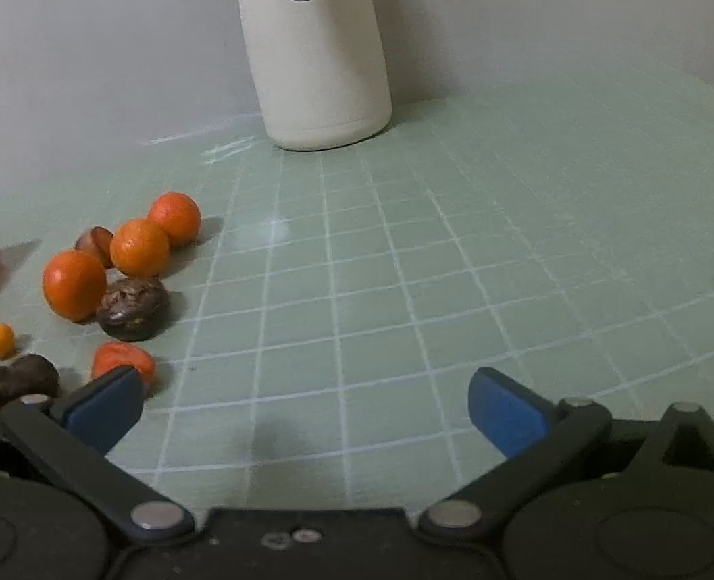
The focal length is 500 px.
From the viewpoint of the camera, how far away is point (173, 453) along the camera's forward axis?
0.185 meters

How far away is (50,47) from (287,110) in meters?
0.340

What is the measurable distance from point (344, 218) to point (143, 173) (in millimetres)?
288

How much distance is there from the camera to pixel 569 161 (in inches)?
13.95

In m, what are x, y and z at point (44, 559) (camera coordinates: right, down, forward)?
(-0.034, 0.032, 0.043)

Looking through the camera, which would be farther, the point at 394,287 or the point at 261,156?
the point at 261,156

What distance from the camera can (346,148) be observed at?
0.445m

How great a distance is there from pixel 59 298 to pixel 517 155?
0.343 metres

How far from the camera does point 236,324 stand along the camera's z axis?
0.253 meters

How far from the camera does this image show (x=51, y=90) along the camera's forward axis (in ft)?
1.675

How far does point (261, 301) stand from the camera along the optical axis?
0.875ft

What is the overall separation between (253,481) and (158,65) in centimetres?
51.2

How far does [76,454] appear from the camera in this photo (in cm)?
6.7

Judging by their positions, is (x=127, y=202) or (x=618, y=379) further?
(x=127, y=202)

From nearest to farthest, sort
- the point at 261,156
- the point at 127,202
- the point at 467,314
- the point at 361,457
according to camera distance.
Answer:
the point at 361,457
the point at 467,314
the point at 127,202
the point at 261,156

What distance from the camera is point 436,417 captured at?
0.604ft

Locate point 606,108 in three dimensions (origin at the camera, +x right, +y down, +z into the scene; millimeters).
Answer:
(261, -179, 447)

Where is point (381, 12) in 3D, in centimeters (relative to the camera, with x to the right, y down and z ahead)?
(3.3, -30.5, 49.7)

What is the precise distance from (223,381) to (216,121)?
1.399ft

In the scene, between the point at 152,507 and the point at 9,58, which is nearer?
the point at 152,507

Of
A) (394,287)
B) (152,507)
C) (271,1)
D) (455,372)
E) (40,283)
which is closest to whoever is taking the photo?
(152,507)

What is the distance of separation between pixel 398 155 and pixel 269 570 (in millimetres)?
391

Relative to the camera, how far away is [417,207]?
1.083 ft
